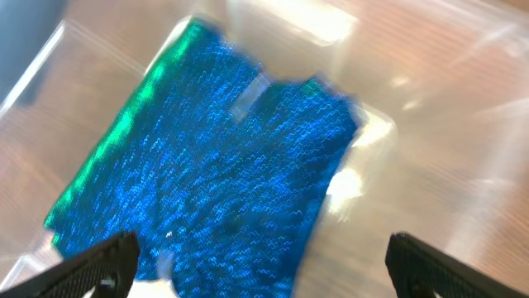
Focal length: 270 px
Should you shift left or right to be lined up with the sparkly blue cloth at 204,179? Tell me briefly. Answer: Left.
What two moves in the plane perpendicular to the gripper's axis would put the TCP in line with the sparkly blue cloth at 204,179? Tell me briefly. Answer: Go 4.9 centimetres left and 4.6 centimetres down.
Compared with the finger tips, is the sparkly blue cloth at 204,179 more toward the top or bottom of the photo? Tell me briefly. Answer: The sparkly blue cloth at 204,179 is closer to the top edge than the finger tips.
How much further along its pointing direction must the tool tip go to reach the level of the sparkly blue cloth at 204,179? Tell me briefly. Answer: The sparkly blue cloth at 204,179 is 12.2 centimetres ahead.
